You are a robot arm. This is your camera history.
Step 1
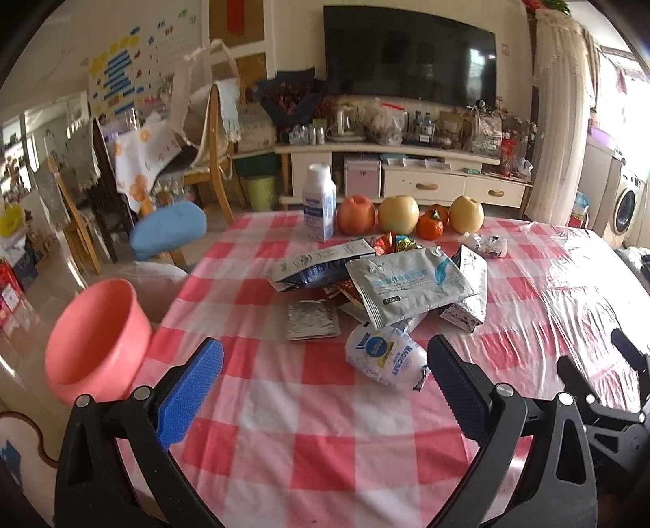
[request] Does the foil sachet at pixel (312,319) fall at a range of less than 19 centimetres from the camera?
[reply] nope
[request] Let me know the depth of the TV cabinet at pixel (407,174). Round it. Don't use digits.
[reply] one hundred thirty-six centimetres
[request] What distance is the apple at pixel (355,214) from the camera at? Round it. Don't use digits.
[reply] forty-four centimetres
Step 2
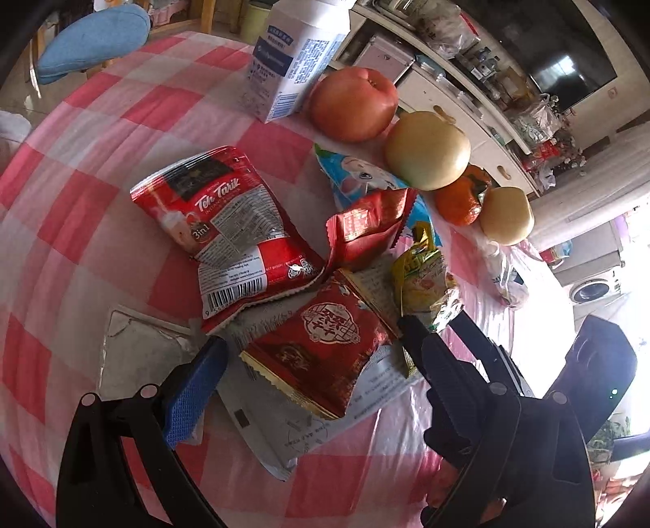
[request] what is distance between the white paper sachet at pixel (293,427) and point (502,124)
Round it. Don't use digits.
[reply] one hundred fifty centimetres
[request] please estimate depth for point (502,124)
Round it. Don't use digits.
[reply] ninety-one centimetres
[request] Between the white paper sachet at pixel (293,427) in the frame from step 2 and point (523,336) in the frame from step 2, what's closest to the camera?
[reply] the white paper sachet at pixel (293,427) in the frame from step 2
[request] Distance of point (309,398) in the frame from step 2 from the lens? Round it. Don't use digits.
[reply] nine centimetres
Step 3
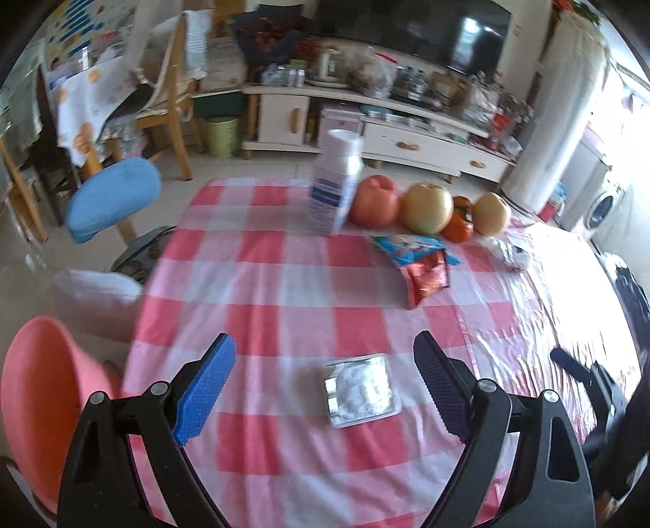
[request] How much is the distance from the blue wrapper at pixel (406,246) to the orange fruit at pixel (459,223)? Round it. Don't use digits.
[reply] thirteen centimetres
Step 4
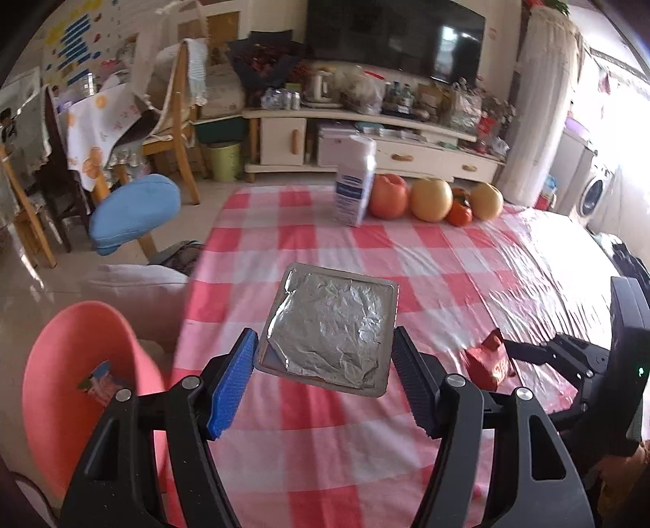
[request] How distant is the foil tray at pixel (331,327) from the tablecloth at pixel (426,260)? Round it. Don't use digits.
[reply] twenty-seven centimetres
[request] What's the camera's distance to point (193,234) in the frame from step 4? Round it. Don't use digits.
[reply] one hundred five centimetres
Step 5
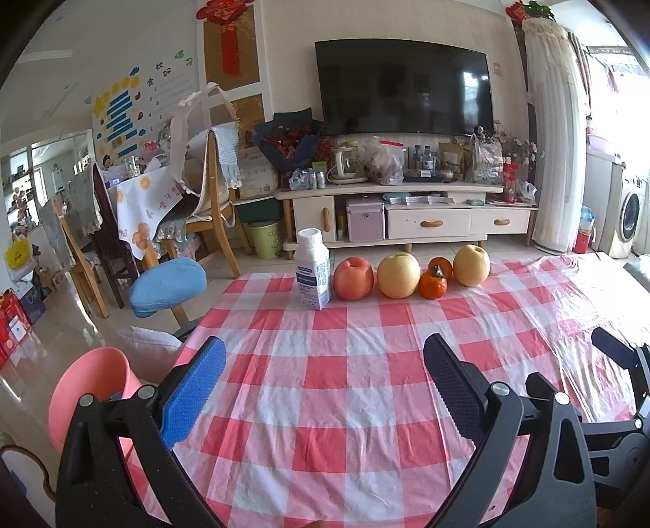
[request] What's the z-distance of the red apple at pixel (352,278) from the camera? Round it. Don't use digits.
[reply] forty-two centimetres
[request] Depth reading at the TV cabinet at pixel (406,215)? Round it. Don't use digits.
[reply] one hundred forty centimetres
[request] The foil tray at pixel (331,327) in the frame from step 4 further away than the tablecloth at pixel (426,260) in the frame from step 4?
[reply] nope
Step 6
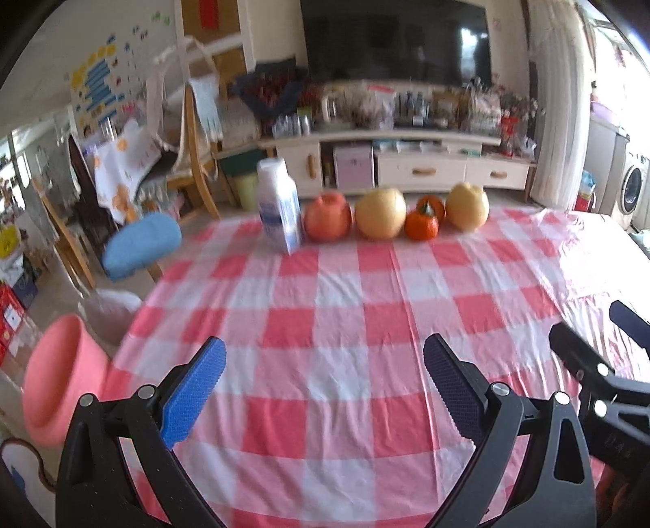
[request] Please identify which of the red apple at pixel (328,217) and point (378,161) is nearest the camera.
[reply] the red apple at pixel (328,217)
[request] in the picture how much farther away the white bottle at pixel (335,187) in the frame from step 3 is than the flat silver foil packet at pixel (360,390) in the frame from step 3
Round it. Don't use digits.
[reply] seven centimetres
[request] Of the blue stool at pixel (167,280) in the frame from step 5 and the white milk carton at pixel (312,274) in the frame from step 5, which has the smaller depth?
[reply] the white milk carton
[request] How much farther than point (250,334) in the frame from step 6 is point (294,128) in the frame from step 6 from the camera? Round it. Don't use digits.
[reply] ninety centimetres
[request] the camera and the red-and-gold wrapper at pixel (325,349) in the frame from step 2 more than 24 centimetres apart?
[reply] nope
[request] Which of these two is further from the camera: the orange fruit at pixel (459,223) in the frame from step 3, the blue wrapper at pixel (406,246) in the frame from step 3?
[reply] the orange fruit
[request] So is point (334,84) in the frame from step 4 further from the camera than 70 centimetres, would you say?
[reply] yep
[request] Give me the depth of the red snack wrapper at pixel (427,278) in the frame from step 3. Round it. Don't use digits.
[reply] twenty-seven centimetres
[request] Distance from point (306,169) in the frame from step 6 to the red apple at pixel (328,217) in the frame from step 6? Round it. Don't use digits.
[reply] one hundred eight centimetres
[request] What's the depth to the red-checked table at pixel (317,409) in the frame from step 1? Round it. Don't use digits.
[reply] twenty-one centimetres
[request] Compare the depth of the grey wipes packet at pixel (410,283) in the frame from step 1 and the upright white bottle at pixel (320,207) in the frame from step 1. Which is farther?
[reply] the upright white bottle
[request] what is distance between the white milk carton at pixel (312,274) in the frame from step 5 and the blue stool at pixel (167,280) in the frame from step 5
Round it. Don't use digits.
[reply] fifty centimetres
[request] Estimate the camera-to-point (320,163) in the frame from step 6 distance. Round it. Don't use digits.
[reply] one hundred thirty-three centimetres
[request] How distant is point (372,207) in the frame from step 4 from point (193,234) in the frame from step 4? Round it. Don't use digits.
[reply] ninety-six centimetres
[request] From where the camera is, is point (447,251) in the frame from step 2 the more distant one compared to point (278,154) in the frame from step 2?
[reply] yep
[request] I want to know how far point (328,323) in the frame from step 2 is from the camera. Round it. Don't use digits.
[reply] eleven centimetres
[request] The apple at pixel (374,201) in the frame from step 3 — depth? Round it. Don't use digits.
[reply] thirty-two centimetres
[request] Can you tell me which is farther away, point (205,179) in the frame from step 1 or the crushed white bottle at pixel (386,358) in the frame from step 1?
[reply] point (205,179) in the frame from step 1
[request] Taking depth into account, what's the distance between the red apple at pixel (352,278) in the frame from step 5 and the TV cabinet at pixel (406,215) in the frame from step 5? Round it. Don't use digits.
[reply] one hundred twelve centimetres
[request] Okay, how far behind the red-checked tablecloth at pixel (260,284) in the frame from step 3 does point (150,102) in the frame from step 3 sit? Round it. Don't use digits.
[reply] forty-five centimetres
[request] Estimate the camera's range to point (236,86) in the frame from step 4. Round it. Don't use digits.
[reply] one hundred seven centimetres
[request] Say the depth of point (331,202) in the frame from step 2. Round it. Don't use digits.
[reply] eighteen centimetres
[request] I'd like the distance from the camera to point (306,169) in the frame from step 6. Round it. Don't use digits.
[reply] one hundred thirty-two centimetres
